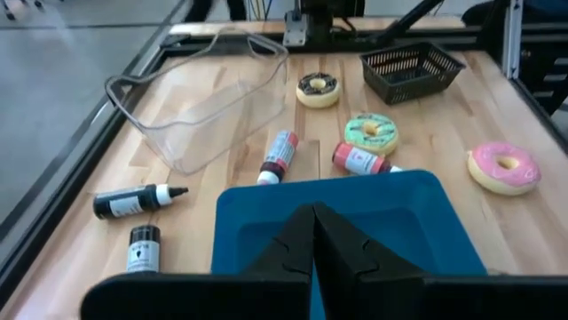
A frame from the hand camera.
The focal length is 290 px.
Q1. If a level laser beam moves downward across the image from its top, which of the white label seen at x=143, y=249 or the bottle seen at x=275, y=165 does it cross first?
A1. the bottle

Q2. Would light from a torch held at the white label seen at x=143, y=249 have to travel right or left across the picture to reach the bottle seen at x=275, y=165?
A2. right

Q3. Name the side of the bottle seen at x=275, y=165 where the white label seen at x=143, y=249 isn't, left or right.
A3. right

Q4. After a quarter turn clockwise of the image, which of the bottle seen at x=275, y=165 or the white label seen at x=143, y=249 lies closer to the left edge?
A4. the white label

